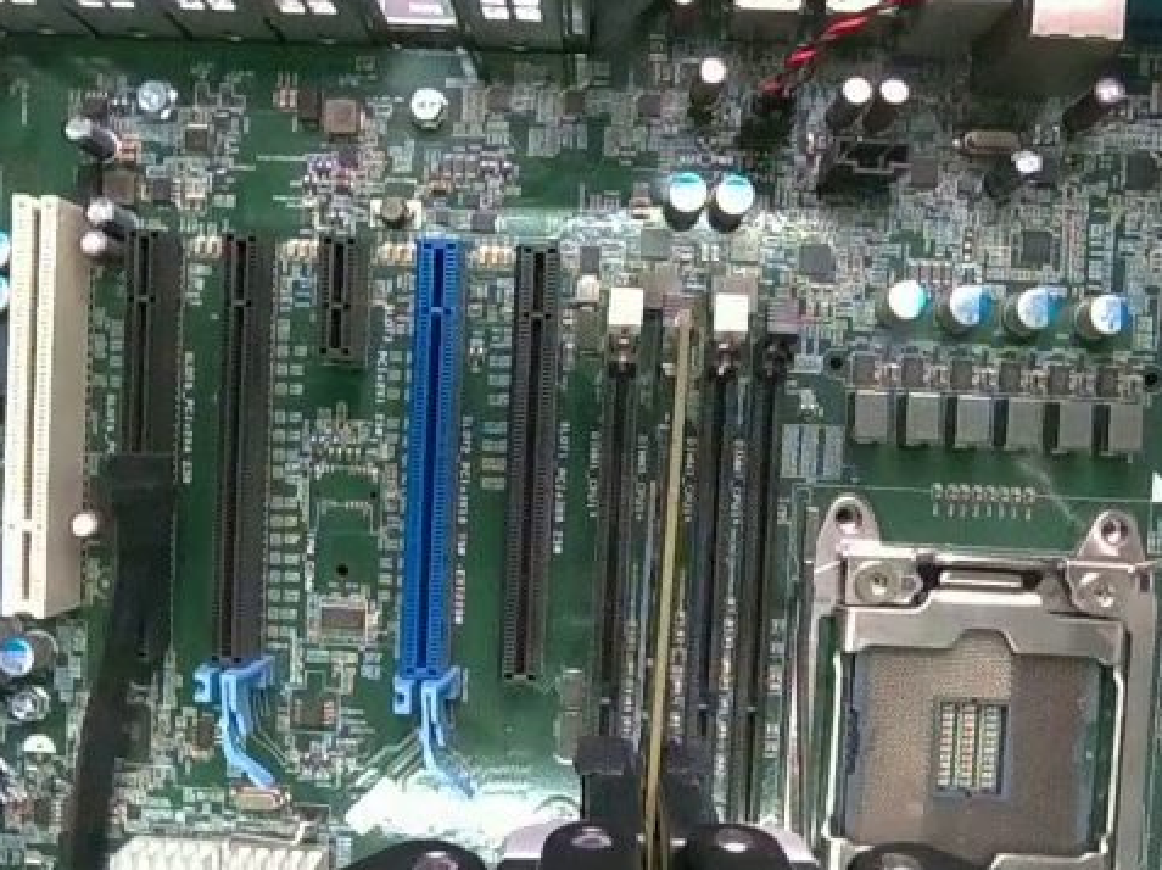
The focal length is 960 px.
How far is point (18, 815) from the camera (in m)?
0.21
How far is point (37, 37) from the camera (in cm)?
20.6
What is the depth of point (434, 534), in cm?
19.6
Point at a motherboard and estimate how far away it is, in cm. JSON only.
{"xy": [578, 403], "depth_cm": 20.5}
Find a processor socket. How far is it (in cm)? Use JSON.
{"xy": [968, 705], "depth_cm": 20.3}
